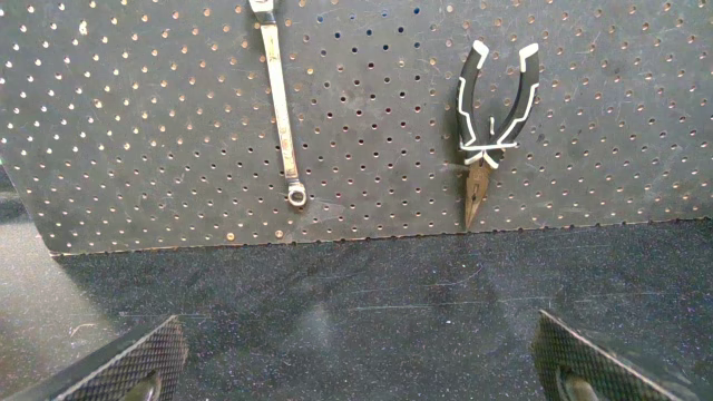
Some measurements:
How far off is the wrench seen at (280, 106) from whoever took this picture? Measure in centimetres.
32
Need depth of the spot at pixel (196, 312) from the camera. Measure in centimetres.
31
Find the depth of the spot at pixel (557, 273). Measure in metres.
0.31
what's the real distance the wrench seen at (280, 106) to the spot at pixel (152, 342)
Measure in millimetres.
260
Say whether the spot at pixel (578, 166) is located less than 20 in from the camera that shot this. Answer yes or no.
yes
